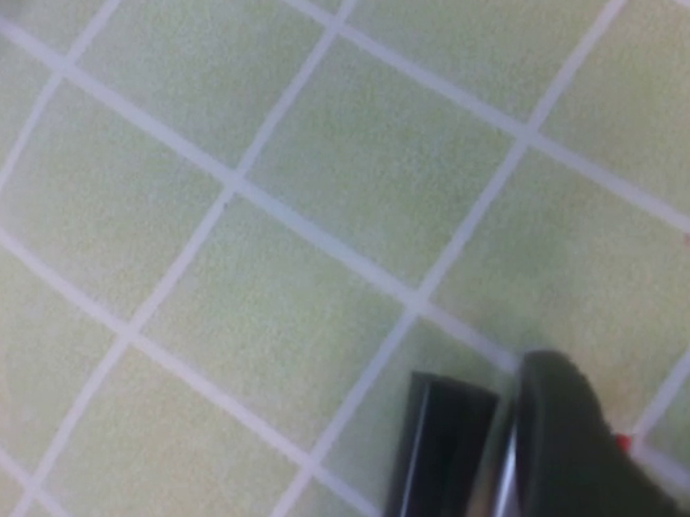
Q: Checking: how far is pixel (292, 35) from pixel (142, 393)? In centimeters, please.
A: about 8.5cm
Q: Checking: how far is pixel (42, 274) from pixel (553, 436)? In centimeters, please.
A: about 13.0cm
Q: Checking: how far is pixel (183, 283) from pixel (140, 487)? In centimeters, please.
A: about 4.4cm
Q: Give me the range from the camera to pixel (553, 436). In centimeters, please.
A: about 9.2cm
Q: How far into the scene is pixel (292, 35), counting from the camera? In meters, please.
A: about 0.175m
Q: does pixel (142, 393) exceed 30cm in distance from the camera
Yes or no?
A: no
